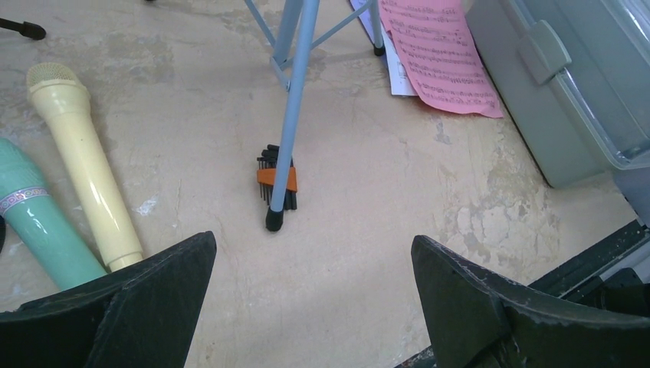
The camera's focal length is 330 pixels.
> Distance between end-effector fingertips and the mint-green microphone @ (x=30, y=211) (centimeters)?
27.4
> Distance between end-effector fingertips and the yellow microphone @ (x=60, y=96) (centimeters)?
32.3
